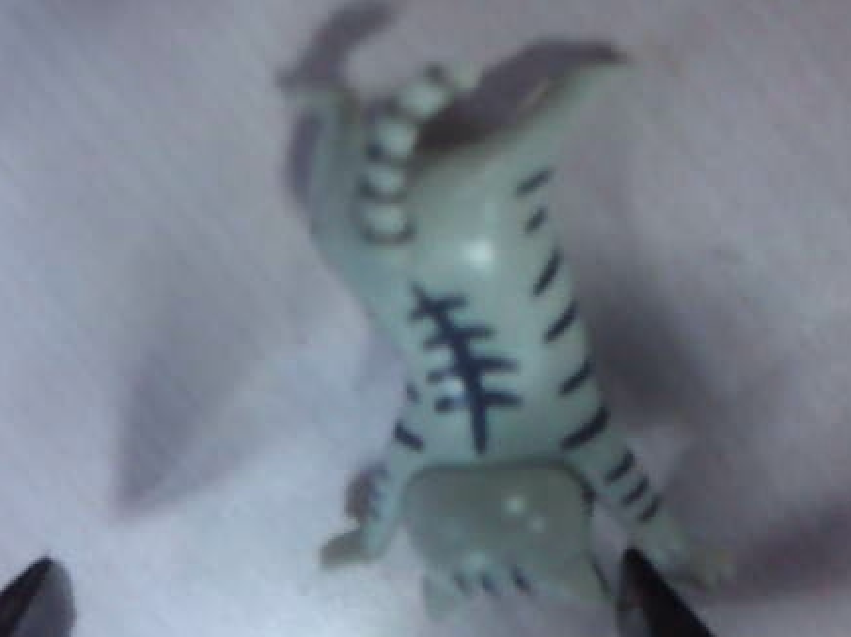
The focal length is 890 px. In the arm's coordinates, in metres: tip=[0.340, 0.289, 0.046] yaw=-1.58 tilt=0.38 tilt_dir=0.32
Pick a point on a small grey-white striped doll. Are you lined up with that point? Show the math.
Small grey-white striped doll: at (472, 376)
Spot straight below the gripper: (364, 530)
Error right in the image ~ 0.013 m
Error up in the image ~ 0.024 m
Image right, in the arm's axes = (cos(yaw), sin(yaw)) = (cos(-1.58), sin(-1.58)) = (-0.009, -1.000)
Image up, in the arm's axes = (-sin(yaw), cos(yaw)) = (1.000, -0.009)
Move = error right * image right + error up * image up = 0.013 * (-0.009, -1.000) + 0.024 * (1.000, -0.009) = (0.024, -0.013) m
Target = tip + move = (0.340, 0.289) + (0.024, -0.013) = (0.364, 0.276) m
Length of the move = sqrt(0.024**2 + (-0.013)**2) = 0.027 m
Lined up (within 0.02 m)? 0.027 >= 0.02, so no
